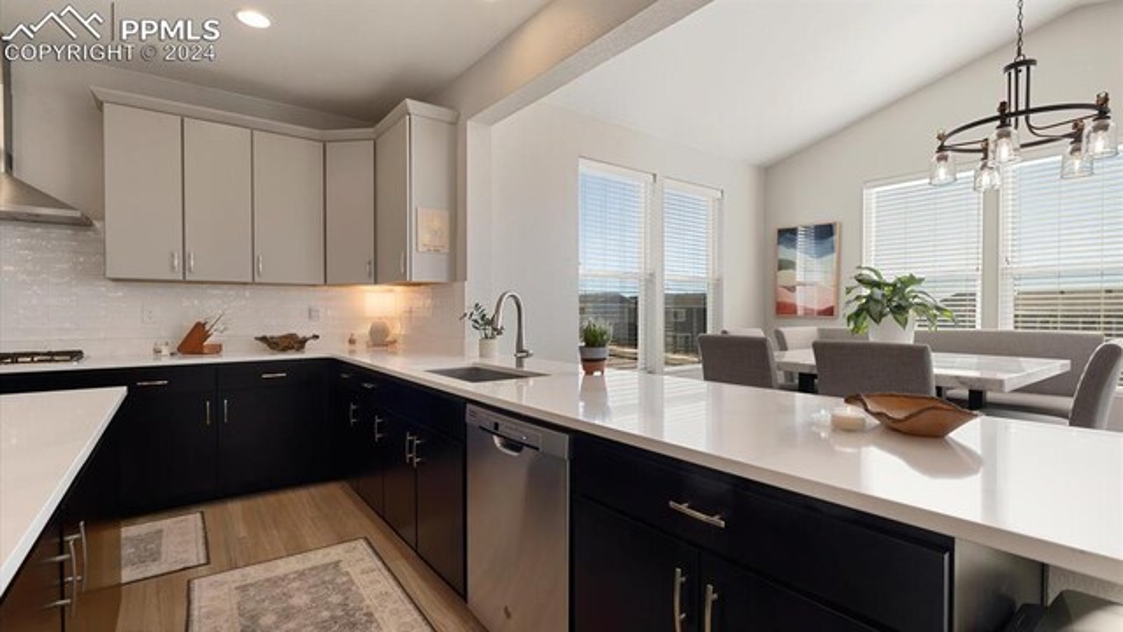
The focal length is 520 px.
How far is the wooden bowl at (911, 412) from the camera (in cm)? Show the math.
Edges: (845, 402), (978, 415)
Actual span ~ 29.7 cm
Apparent span = sqrt((978 - 845)**2 + (415 - 402)**2) = 134 px
Depth = focal length * actual span / apparent span = 520 * 29.7 / 134 = 115.3 cm
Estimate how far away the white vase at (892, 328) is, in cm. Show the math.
Edges: (868, 328), (915, 331)
Actual span ~ 27.0 cm
Apparent span = sqrt((915 - 868)**2 + (331 - 328)**2) = 47 px
Depth = focal length * actual span / apparent span = 520 * 27.0 / 47 = 298.7 cm
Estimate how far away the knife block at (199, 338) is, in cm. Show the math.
Edges: (177, 345), (222, 345)
Actual span ~ 28.5 cm
Apparent span = 222 - 177 = 45 px
Depth = focal length * actual span / apparent span = 520 * 28.5 / 45 = 329.3 cm
